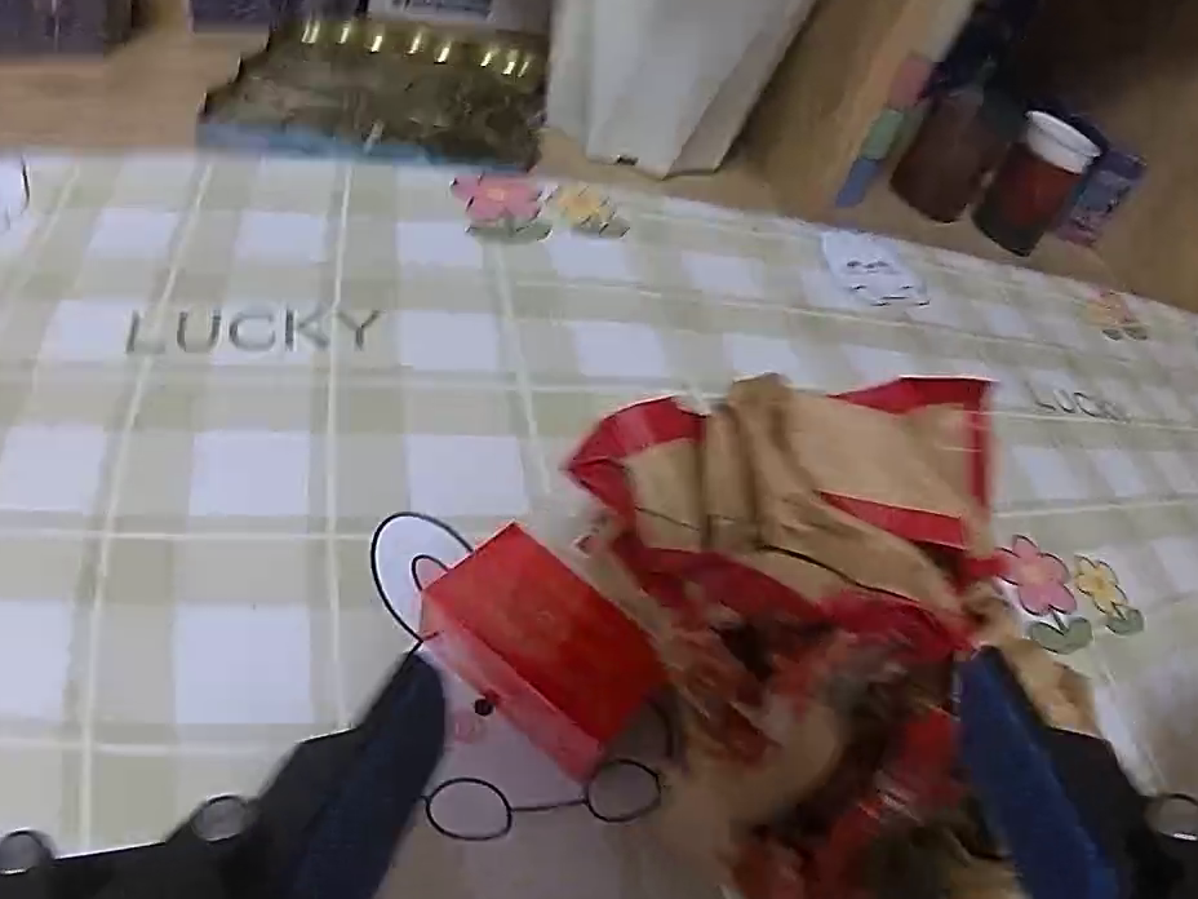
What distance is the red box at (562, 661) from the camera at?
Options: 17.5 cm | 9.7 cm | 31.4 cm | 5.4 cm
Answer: 17.5 cm
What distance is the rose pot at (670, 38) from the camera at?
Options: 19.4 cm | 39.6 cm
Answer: 39.6 cm
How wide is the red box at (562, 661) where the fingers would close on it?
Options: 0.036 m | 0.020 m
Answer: 0.036 m
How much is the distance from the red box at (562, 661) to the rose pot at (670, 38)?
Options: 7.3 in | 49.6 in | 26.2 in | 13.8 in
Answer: 13.8 in
